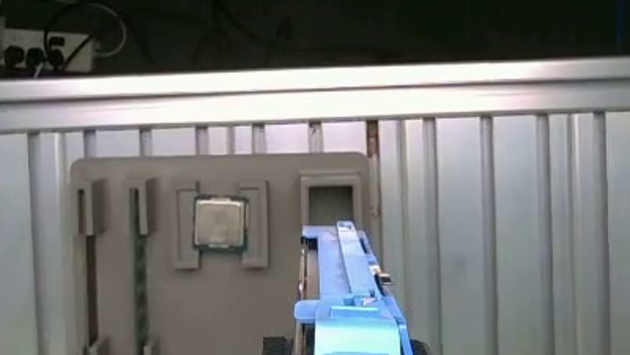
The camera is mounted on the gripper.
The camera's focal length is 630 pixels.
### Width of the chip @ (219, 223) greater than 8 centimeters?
nope

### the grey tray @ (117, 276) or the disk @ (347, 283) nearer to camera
The disk is closer to the camera.

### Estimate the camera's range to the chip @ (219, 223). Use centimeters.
Approximately 41.8 centimeters.

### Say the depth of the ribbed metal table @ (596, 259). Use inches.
17.3 inches or so.

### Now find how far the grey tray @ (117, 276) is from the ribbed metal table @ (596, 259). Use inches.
approx 13.2 inches

